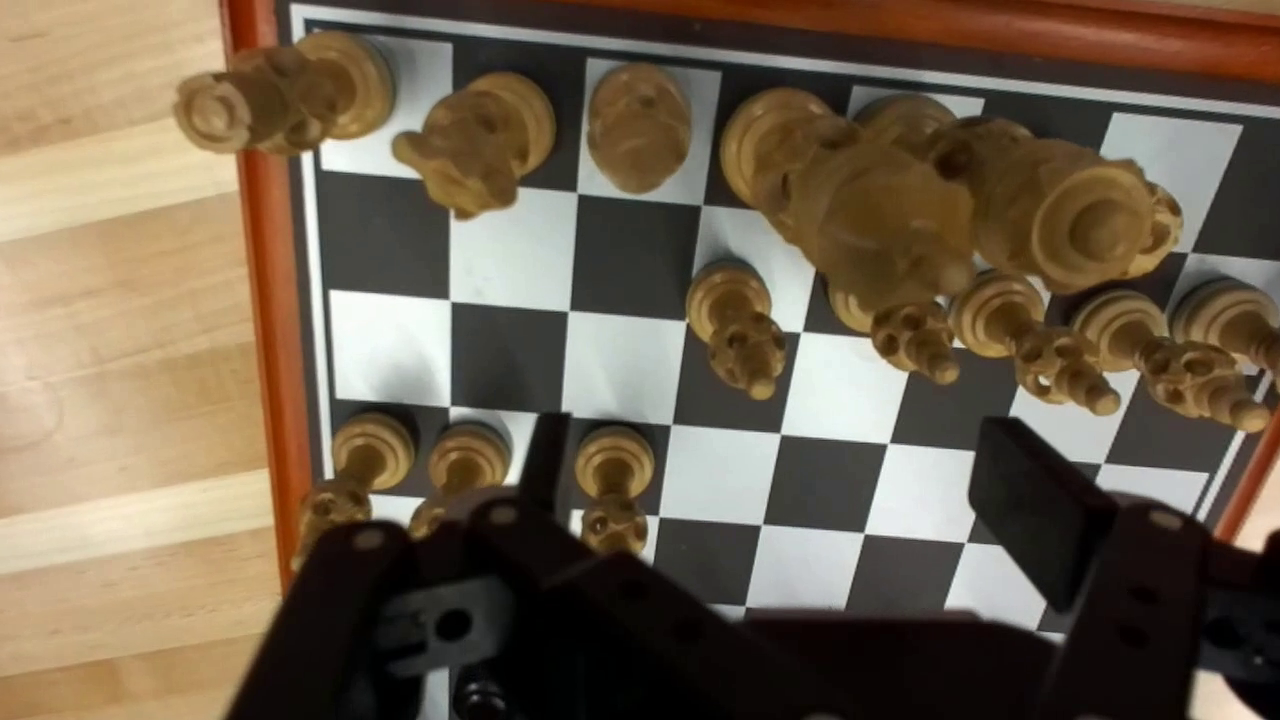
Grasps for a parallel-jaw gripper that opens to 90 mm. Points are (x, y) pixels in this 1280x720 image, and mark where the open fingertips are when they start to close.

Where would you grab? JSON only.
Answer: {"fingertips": [[666, 283], [819, 371]]}

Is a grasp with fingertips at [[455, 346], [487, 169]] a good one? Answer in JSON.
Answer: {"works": false, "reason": "finger_hits_object"}

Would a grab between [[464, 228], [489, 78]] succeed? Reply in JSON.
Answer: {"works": true}

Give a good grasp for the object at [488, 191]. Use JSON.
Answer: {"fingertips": [[429, 208], [521, 90]]}

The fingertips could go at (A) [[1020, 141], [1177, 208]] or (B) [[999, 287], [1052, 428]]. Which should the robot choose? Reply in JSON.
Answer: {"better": "B", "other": "misses"}

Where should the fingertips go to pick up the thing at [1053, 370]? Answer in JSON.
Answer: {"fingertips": [[1000, 400], [1077, 301]]}

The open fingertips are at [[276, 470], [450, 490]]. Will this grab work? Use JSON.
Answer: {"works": false, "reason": "blocked"}

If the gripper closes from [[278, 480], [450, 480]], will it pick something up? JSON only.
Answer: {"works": false, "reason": "blocked"}

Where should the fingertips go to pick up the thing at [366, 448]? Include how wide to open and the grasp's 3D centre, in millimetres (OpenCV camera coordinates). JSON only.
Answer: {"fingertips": [[298, 447], [403, 505]], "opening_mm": 38, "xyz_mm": [-96, 38, 241]}

